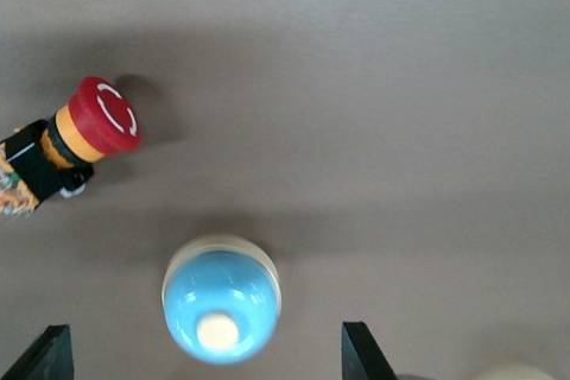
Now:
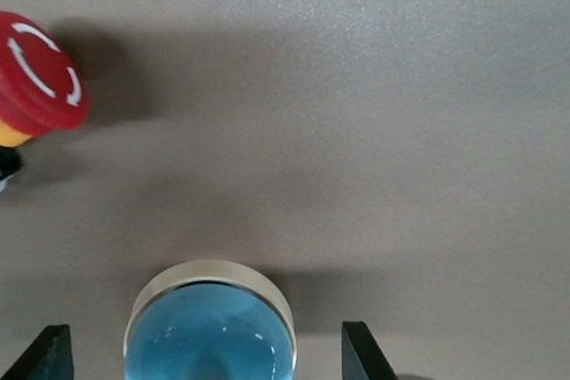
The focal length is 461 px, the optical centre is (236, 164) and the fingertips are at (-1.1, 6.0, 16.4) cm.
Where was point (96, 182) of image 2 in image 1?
[143, 182]
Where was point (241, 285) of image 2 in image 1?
[242, 253]
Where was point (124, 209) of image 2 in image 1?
[161, 201]
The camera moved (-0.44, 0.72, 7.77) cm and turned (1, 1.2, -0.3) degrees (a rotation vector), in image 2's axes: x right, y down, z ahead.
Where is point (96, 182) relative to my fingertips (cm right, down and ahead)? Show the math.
Same point in image 1: (143, 182)
Lens distortion: small
Corrected for the turn = (143, 182) rotated by (-1, -1.2, 0.3) degrees = (133, 190)
Parallax in x = 133 − 96 = 37 px
Pixels from centre = 133 − 236 = -103 px
Depth = (focal length × move right − pixels from centre × move ahead) / parallax = (461 × (-0.44) − (-103) × 7.77) / 37 = (-202.84 − (-800.31)) / 37 = 597.47 / 37 = 16.1 cm
Right of the camera = (x − centre x) × depth / focal length = (96 − 236) × 16.1 / 461 = -4.9 cm
Down from the camera = (y − centre y) × depth / focal length = (182 − 164) × 16.1 / 461 = 0.6 cm
From the fingertips = (right, down, depth) − fingertips = (-4.9, 0.6, 16.1) − (-1.1, 6.0, 16.4) = (-3.8, -5.4, -0.3) cm
Would closing now pinch that exact spot? no
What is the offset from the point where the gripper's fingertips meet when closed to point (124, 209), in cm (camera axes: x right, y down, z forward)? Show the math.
Same point in image 1: (161, 201)
Lens distortion: small
Corrected for the turn = (161, 201) rotated by (-1, -1.2, 0.3) degrees = (151, 209)
Parallax in x = 151 − 124 = 27 px
Pixels from centre = 151 − 236 = -85 px
Depth = (focal length × move right − pixels from centre × move ahead) / parallax = (461 × (-0.44) − (-85) × 7.77) / 27 = (-202.84 − (-660.45)) / 27 = 457.61 / 27 = 16.9 cm
Right of the camera = (x − centre x) × depth / focal length = (124 − 236) × 16.9 / 461 = -4.1 cm
Down from the camera = (y − centre y) × depth / focal length = (209 − 164) × 16.9 / 461 = 1.6 cm
From the fingertips = (right, down, depth) − fingertips = (-4.1, 1.6, 16.9) − (-1.1, 6.0, 16.4) = (-3.0, -4.4, 0.5) cm
Would closing now pinch that exact spot? no
